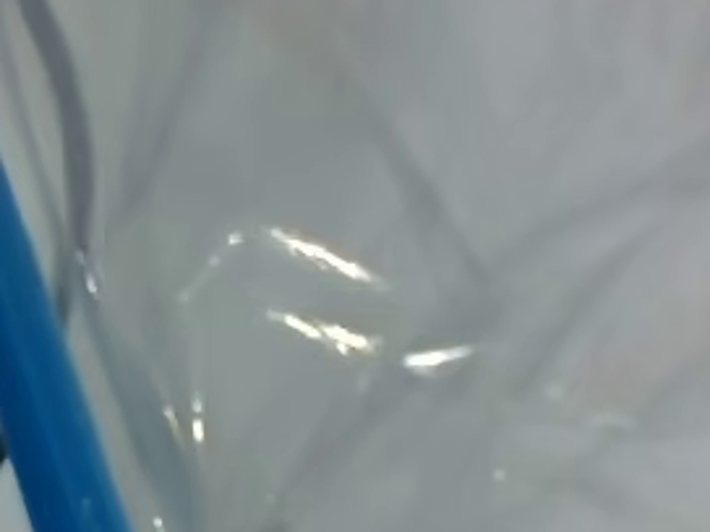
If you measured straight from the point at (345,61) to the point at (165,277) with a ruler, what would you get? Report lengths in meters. Approximately 0.086 metres.
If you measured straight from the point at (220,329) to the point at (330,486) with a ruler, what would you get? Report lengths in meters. Approximately 0.059 metres.
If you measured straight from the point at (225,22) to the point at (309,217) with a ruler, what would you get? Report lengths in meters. Approximately 0.063 metres.
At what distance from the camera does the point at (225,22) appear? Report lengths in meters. Approximately 0.403 metres.
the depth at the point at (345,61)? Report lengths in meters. Approximately 0.362 metres.
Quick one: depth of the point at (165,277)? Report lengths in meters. Approximately 0.414 metres.
